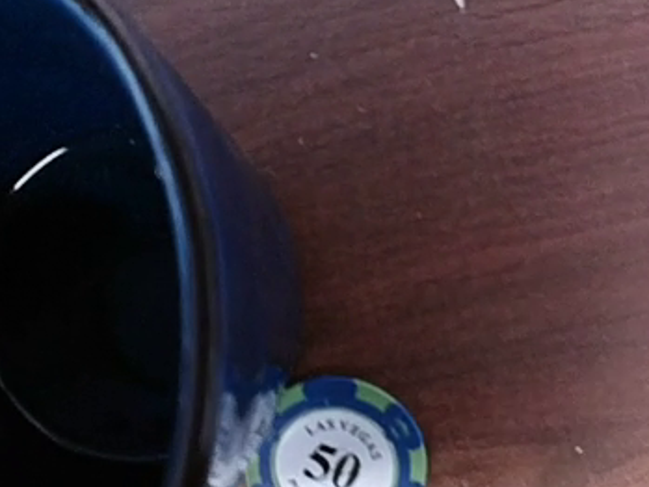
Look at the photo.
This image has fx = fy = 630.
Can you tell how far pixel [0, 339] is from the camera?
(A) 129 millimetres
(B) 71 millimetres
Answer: A
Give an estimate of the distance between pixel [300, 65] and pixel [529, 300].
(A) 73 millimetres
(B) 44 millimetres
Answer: A
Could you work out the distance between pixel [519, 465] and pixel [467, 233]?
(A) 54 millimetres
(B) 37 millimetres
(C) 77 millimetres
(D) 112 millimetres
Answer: A
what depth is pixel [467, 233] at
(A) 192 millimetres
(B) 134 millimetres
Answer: B
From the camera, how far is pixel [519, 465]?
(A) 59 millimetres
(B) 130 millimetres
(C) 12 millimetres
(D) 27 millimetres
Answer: B
